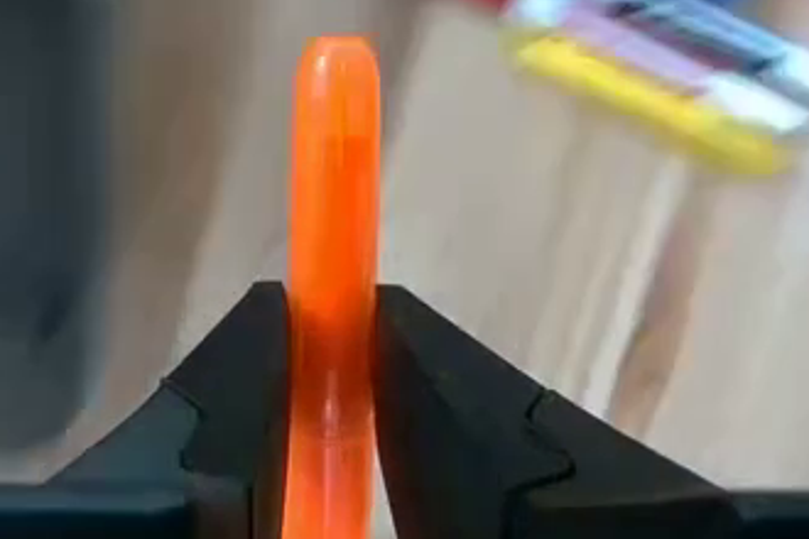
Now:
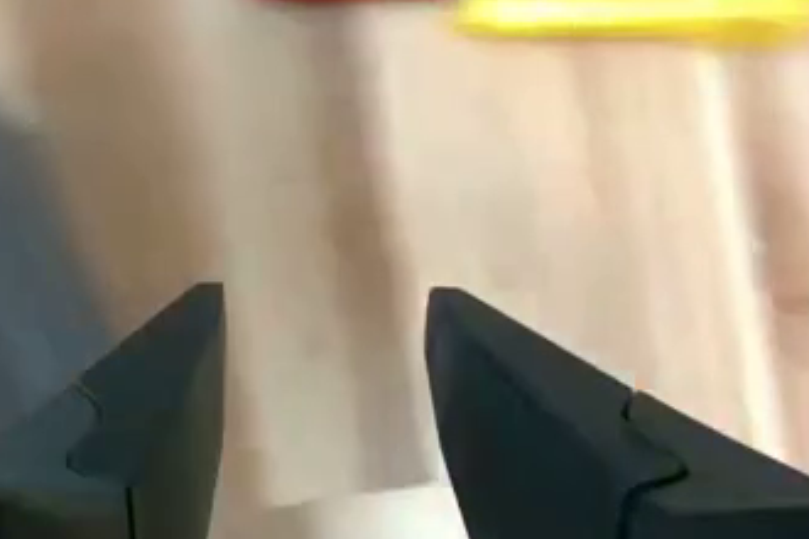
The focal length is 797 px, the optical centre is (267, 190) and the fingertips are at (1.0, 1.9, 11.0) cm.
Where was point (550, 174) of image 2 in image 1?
[517, 195]
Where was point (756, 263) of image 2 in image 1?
[627, 332]
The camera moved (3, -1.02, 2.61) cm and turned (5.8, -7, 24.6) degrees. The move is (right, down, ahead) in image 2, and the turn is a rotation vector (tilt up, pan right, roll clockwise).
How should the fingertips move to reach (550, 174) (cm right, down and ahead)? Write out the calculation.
Match in image 1: (517, 195)
Lens distortion: small
With the camera's turn undone = (517, 195) rotated by (-5.8, 7, -24.6) degrees = (621, 145)
Parallax in x = 621 - 550 = 71 px
Pixels from centre = 621 - 267 = 354 px
Depth = (focal length · move right - pixels from centre · move ahead) / parallax = (797 · 3 - 354 · 2.61) / 71 = (2391 - 923.94) / 71 = 1467.06 / 71 = 20.7 cm
Right of the camera = (x - centre x) · depth / focal length = (550 - 267) · 20.7 / 797 = 7.4 cm
Down from the camera = (y - centre y) · depth / focal length = (174 - 190) · 20.7 / 797 = -0.4 cm
Offset = (right, down, depth) - fingertips = (7.4, -0.4, 20.7) - (1.0, 1.9, 11.0) = (6.4, -2.3, 9.7) cm
Between the fingers? no
